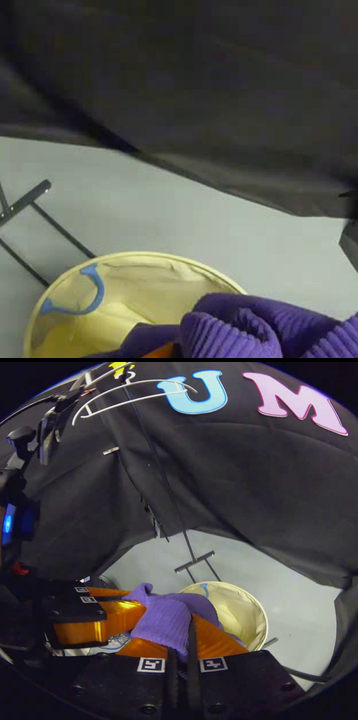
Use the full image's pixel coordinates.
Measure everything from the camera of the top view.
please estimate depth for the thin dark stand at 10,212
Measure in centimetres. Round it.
84
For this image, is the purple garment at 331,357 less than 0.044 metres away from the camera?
no
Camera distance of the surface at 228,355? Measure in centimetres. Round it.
11
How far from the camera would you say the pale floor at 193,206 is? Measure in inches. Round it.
36
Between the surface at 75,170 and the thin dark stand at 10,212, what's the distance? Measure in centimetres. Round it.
22
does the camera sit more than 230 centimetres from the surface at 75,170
no
